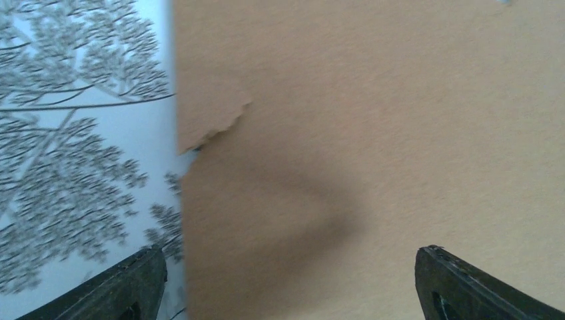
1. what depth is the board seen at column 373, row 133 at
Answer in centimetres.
about 12.4 cm
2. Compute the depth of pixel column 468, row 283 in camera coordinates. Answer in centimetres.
about 6.7 cm
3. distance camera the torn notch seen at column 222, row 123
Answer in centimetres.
about 10.8 cm
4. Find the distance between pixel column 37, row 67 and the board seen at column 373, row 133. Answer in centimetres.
about 12.5 cm
